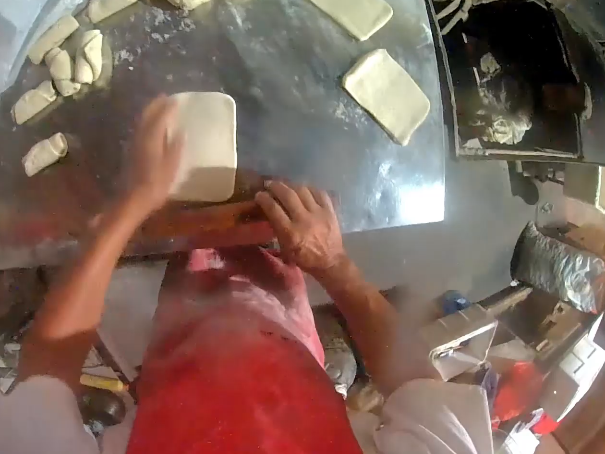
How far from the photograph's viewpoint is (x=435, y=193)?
53.8 cm

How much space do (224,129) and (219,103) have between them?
0.041 metres

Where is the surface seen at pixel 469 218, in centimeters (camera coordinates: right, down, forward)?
(109.4, -6.3, 170.7)

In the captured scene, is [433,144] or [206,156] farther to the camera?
[433,144]

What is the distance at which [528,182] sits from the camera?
142.7 cm

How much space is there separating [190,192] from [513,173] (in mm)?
1786

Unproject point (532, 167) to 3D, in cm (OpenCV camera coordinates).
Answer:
(141.6, -36.4, 136.6)

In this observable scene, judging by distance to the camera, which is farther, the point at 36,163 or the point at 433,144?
the point at 433,144

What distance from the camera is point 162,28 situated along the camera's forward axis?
1.189 feet

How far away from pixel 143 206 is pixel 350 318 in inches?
12.50

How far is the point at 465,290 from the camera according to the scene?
155.3 centimetres

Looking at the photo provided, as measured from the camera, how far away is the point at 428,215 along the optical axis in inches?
21.63

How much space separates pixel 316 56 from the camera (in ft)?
1.404

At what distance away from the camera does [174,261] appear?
66.4cm

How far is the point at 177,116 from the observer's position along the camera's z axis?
39.1 centimetres

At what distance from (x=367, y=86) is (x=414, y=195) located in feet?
0.703

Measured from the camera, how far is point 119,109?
1.275 ft

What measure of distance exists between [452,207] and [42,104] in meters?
1.910

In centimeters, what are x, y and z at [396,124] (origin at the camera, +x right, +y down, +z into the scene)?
(16.9, -18.0, 48.1)

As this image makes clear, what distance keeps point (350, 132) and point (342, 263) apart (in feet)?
0.711
